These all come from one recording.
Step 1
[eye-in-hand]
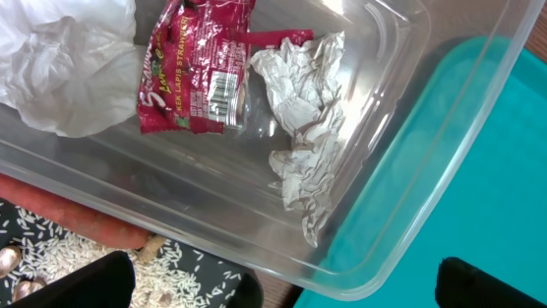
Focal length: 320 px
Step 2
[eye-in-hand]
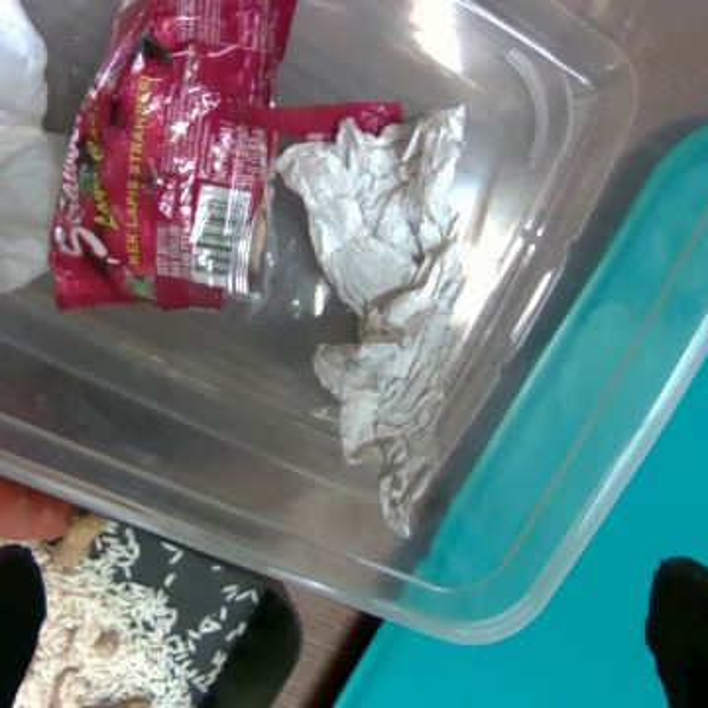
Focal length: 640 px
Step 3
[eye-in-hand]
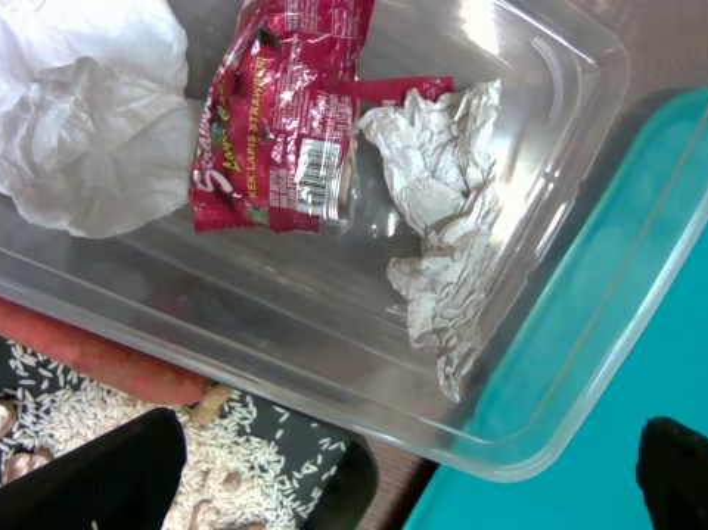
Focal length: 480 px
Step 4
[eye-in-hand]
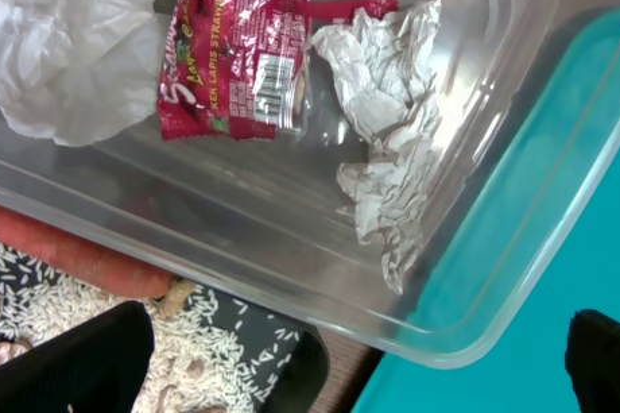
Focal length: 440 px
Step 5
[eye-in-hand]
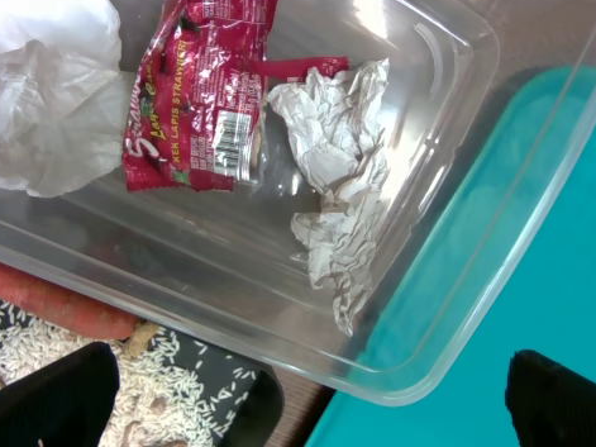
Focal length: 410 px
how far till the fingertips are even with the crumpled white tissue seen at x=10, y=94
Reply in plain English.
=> About 0.09 m along the axis.
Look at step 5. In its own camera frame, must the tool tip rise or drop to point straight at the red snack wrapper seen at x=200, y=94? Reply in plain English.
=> Head up to aim at the red snack wrapper seen at x=200, y=94.
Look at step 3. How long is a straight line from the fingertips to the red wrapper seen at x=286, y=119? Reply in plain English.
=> Around 0.15 m, I'd say.
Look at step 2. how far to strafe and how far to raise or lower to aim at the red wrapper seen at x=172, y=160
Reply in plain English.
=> Move 0.05 m left and 0.04 m up to align with the red wrapper seen at x=172, y=160.
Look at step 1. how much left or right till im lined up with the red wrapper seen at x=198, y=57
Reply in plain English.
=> 0.05 m left.
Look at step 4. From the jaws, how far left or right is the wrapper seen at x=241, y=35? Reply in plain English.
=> 0.05 m left, approximately.
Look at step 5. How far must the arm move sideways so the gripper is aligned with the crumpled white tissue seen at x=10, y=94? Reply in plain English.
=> Roughly 0.11 m left for the crumpled white tissue seen at x=10, y=94.
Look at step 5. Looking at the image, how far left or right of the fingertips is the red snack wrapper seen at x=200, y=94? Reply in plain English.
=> Just about 0.05 m left.
